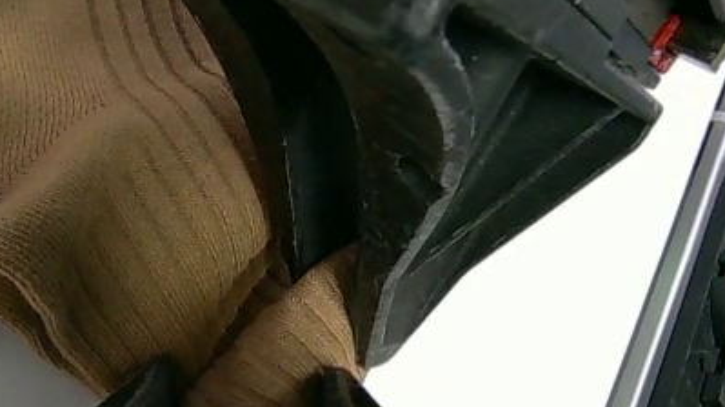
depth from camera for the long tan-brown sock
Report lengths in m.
About 0.139 metres.

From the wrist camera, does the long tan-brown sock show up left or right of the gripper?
Left.

